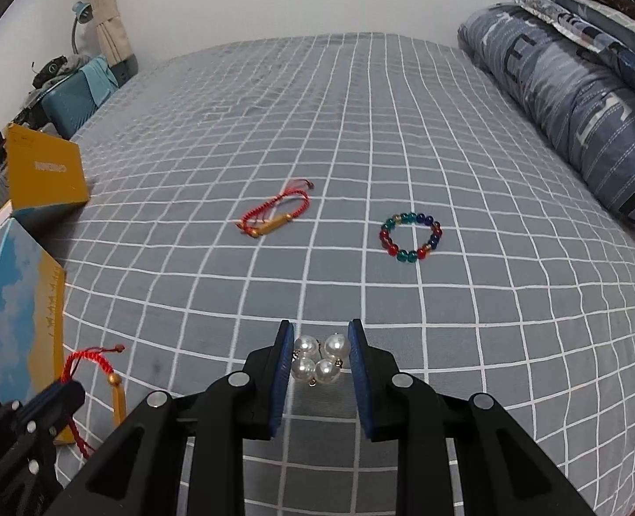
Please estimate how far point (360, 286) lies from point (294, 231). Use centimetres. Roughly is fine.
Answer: Straight line: 9 centimetres.
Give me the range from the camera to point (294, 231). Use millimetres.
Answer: Close to 267 millimetres.
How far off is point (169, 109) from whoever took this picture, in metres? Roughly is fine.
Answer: That's 0.57 metres.
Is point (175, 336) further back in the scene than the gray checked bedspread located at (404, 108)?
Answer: no
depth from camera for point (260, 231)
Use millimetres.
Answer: Looks like 265 millimetres.
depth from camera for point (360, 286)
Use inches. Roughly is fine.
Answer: Maybe 9 inches.
